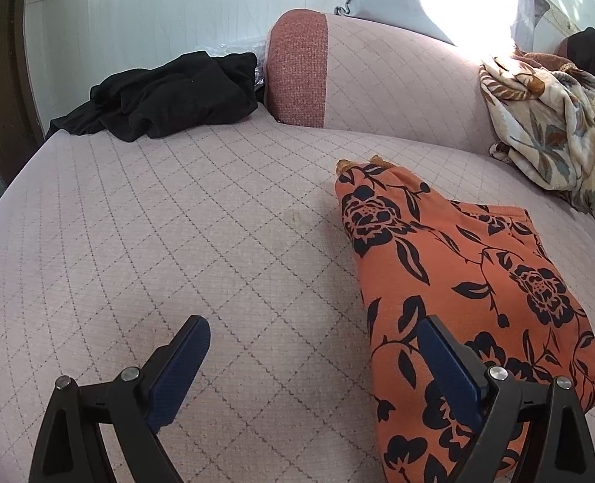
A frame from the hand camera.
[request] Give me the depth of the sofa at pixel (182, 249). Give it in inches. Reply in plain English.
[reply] The z-distance from the camera to the sofa at pixel (182, 249) is 7.9 inches.
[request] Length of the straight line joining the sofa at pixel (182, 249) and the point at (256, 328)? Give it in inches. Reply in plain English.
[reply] The estimated distance from the point at (256, 328) to the sofa at pixel (182, 249) is 3.6 inches.
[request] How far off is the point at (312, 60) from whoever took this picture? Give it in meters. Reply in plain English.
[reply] The distance between the lens and the point at (312, 60) is 0.341 meters.
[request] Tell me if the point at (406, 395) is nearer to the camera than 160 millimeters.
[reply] Yes
